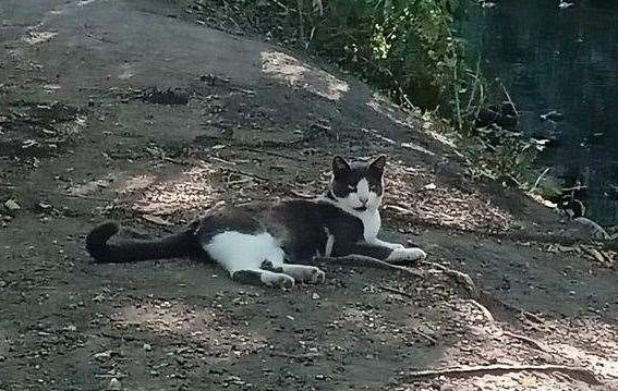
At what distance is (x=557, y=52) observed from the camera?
68.2 feet

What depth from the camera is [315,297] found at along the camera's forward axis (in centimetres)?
520

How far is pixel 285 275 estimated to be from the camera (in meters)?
5.27

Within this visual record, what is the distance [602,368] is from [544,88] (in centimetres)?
1306

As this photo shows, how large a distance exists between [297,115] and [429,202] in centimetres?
151

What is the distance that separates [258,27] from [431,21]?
1.61m

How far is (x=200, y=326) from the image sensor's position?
4.70m

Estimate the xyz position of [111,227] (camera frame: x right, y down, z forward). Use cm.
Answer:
(-72, 12, 525)

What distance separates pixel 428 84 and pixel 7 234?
7.45 meters

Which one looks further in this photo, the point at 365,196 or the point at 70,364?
the point at 365,196

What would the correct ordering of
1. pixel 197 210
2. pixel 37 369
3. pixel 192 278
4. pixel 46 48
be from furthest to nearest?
pixel 46 48, pixel 197 210, pixel 192 278, pixel 37 369

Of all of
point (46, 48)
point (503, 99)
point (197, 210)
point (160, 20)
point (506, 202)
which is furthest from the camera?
point (503, 99)

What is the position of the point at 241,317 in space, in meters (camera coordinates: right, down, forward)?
(-0.23, 0.41, 4.84)

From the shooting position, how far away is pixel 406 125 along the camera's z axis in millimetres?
9701

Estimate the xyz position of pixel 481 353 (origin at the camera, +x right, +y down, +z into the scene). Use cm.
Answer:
(58, 53, 486)

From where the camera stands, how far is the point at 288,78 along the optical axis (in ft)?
31.7

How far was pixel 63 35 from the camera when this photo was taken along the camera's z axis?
33.0 ft

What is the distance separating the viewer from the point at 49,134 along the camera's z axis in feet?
24.0

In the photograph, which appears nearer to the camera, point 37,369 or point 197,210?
point 37,369

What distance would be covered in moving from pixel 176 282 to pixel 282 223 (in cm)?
57

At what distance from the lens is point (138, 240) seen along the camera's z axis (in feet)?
18.3

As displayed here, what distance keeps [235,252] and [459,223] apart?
213 cm

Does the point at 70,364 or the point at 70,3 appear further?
the point at 70,3
